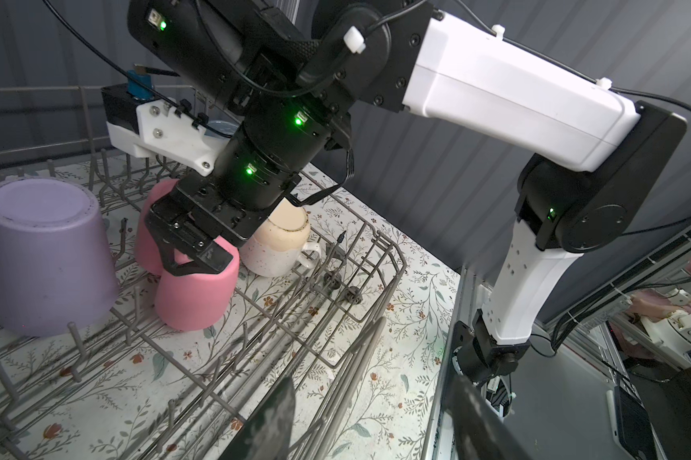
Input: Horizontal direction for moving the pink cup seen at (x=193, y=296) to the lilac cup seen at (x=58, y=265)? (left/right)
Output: left
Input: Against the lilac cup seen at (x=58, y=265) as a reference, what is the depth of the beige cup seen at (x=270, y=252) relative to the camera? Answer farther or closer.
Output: farther
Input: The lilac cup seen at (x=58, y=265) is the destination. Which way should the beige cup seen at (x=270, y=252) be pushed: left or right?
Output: left
